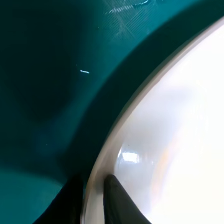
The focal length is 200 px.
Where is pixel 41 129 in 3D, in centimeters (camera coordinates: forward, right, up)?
(7.8, -2.8, -0.7)

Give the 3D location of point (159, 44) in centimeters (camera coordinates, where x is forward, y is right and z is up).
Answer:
(7.4, 1.7, 2.4)

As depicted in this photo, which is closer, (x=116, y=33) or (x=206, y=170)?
(x=116, y=33)

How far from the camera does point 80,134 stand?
0.08m

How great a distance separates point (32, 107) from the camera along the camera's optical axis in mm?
74

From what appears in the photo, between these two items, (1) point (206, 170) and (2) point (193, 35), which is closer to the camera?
(2) point (193, 35)

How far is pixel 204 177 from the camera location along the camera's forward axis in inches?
4.09

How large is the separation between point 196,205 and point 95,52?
0.320ft

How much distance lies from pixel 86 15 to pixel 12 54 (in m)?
0.03

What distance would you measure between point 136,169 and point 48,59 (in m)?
0.06

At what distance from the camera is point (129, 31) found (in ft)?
0.23

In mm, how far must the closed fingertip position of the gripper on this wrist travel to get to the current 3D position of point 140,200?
26

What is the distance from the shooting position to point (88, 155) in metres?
0.08

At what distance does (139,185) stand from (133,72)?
5.2 centimetres

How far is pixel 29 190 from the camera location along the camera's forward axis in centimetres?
8.8

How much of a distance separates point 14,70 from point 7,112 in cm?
1.7

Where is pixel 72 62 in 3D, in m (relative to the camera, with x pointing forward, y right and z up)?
(0.071, -0.014, 0.018)

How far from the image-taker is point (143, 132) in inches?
3.35

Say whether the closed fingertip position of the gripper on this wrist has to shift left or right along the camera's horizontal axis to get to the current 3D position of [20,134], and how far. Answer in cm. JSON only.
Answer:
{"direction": "left", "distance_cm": 2.7}

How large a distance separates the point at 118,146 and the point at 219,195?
2.75 inches

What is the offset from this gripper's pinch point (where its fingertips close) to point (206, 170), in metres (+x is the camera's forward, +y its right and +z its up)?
(0.007, 0.055, 0.006)

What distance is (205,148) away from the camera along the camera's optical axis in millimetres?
96

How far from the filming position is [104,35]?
7.0 centimetres
